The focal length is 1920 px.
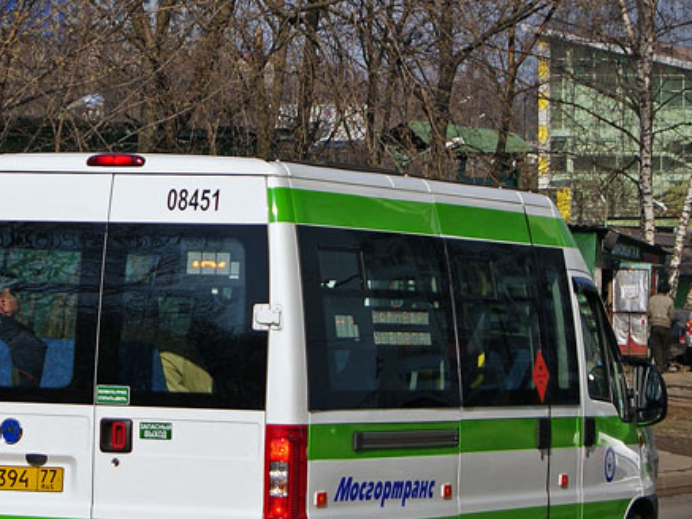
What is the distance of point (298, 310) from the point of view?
873cm

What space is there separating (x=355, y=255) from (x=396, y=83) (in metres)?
12.0

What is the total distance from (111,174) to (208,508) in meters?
1.69

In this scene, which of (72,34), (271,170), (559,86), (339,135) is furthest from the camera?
(559,86)

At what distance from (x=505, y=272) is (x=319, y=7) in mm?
9405

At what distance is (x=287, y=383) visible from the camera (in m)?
8.63

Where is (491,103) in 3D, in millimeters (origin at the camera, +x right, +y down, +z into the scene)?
(1763, -1891, 23330)

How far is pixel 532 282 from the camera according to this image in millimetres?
11029

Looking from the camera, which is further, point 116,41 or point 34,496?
point 116,41

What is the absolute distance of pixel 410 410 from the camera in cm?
954

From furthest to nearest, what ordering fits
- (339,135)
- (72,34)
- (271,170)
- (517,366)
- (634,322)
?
(634,322) → (339,135) → (72,34) → (517,366) → (271,170)

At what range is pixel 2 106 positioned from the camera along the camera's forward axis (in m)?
17.5

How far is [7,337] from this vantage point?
30.0 ft

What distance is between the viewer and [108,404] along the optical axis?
8917 millimetres

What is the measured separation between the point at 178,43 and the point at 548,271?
8.65 metres

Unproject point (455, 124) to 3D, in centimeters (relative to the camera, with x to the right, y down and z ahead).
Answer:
(132, -164, 2329)

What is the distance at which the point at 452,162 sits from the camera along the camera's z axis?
73.7 feet

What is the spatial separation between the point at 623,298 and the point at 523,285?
21186 mm

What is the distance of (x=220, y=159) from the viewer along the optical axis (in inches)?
350

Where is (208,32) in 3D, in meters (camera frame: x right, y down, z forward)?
(-1.40, -2.32, 19.48)

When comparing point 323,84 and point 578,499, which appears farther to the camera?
point 323,84

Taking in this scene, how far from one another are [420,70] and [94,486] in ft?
42.7

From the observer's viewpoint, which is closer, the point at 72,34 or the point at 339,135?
the point at 72,34
